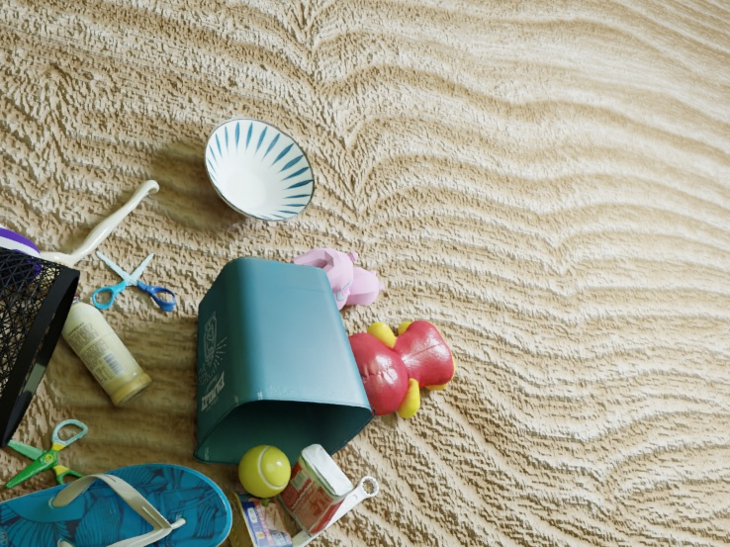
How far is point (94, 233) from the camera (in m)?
1.187
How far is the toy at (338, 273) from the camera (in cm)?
132.4
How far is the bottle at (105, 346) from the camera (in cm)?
115.0
